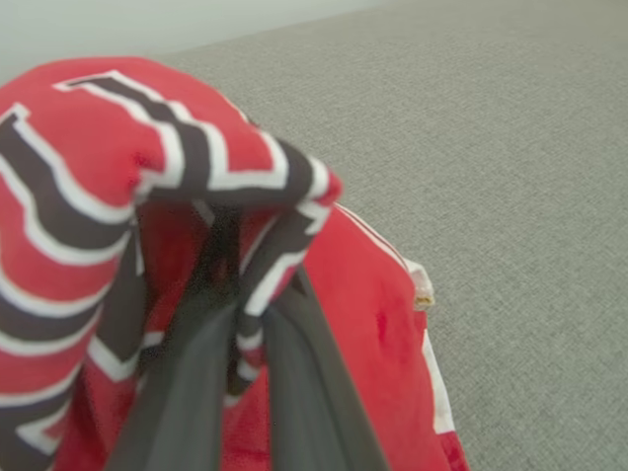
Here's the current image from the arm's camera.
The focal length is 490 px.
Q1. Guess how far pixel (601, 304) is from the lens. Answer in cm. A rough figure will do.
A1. 28

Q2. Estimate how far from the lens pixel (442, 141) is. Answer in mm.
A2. 361

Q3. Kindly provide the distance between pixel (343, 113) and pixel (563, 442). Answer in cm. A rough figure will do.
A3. 24

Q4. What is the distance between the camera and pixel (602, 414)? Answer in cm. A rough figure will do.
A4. 23

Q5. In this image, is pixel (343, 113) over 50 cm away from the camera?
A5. no

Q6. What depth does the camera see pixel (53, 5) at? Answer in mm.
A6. 562

